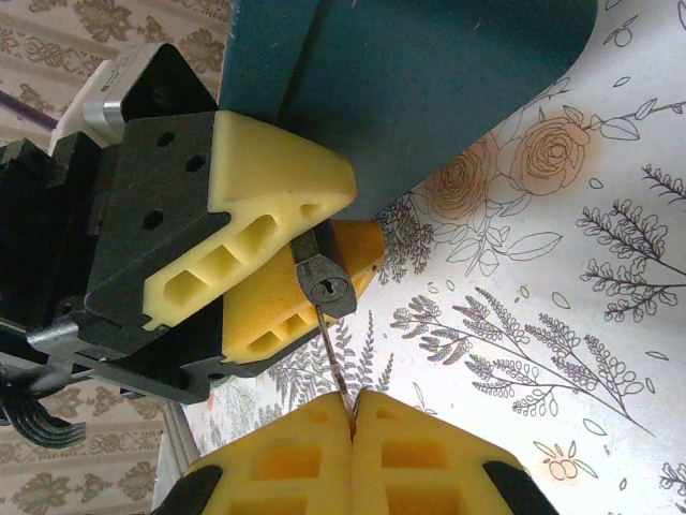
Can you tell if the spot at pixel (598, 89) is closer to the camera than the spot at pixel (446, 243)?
yes

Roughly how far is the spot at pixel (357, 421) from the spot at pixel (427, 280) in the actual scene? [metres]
The real-world distance between the spot at pixel (357, 421) and the spot at pixel (427, 280) is approximately 0.114 m.

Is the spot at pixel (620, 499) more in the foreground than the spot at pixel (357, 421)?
no

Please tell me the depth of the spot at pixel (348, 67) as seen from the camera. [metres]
The z-distance from the camera to the spot at pixel (348, 67) is 0.092 m.

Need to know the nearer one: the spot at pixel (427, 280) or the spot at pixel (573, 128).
Comparing the spot at pixel (427, 280) with the spot at pixel (573, 128), the nearer to the camera is the spot at pixel (573, 128).

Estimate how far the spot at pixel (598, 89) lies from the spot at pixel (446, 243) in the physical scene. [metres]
The 3D distance between the spot at pixel (446, 243) and the spot at pixel (598, 89) comes to 0.076 m.

